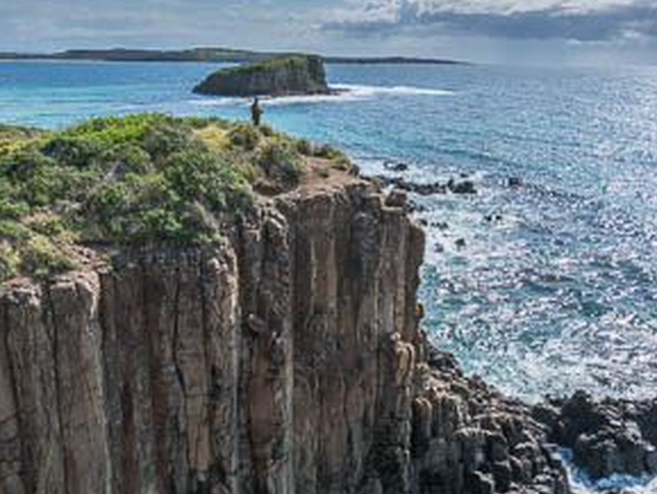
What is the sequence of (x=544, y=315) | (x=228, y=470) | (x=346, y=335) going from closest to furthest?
(x=228, y=470) → (x=346, y=335) → (x=544, y=315)

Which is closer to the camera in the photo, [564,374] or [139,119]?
[139,119]

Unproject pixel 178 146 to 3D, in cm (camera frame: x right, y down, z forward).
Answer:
(-567, -382, 2621)

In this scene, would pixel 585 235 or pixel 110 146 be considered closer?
pixel 110 146

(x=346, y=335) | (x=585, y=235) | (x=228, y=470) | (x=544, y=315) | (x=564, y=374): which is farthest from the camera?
(x=585, y=235)

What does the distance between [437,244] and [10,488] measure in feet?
162

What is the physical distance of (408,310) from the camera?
100ft

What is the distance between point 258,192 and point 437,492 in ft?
47.8

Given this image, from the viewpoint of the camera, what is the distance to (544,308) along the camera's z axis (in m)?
51.4

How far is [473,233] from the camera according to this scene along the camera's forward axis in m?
67.9

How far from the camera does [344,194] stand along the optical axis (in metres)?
26.6

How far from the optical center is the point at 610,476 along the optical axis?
33.7 metres

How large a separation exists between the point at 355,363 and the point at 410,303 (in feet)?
16.2

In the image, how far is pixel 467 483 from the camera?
2975 cm

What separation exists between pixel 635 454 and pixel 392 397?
1443cm

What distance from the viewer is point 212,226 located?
22.2 m

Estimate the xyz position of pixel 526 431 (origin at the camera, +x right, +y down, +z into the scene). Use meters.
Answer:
(9.39, 8.68, 32.86)

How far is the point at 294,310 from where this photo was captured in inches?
1006

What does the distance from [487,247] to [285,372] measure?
43199mm

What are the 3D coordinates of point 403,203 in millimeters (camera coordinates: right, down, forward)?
(3179, -1833, 28899)

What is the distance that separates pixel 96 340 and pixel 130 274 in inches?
87.1

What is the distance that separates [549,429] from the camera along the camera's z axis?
36.0 meters

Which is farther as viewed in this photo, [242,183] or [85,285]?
[242,183]
